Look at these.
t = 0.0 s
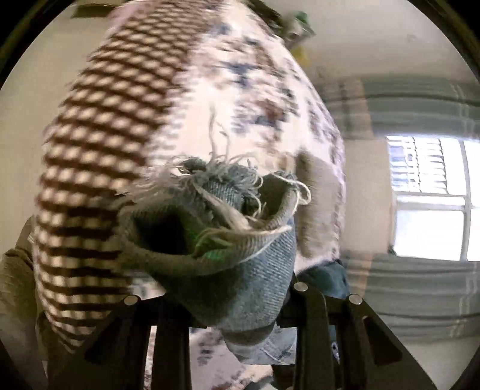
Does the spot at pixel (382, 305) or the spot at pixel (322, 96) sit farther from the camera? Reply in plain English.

I think the spot at pixel (322, 96).

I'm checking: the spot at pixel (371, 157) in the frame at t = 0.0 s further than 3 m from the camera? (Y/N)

N.

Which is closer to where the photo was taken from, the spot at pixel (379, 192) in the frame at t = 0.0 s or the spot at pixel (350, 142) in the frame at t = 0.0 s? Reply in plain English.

Should be the spot at pixel (379, 192) in the frame at t = 0.0 s.

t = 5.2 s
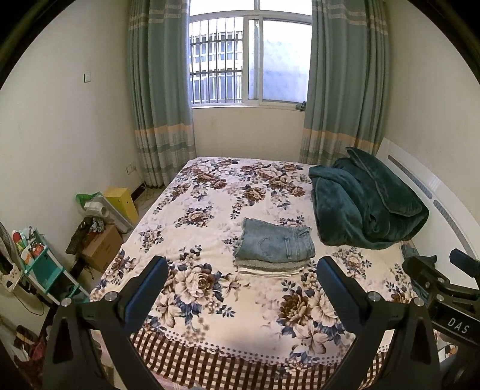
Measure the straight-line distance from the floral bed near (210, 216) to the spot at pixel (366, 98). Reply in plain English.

That's roughly 1.75 m.

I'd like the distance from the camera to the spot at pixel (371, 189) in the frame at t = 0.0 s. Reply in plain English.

It's roughly 1.44 m from the lens.

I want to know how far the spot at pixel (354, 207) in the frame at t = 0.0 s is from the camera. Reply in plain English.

Somewhere near 1.54 m.

